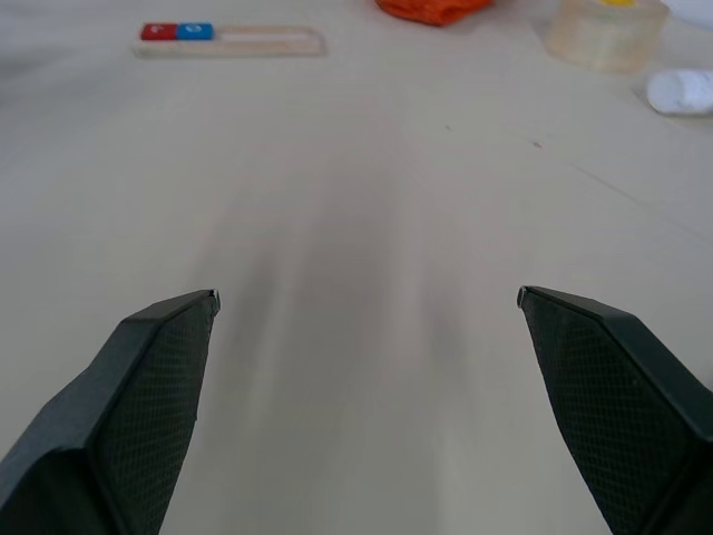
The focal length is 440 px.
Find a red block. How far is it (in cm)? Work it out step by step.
Position in the image: (154, 30)
Edge pixels: (142, 31), (175, 31)
Size in the image = 175 − 142 = 33 px
True size ≈ 3.2 cm
Depth = focal length × true size / size in the image = 440 × 3.2 / 33 = 42.7 cm
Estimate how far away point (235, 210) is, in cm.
25.5
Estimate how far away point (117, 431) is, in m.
0.058
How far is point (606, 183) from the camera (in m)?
0.274
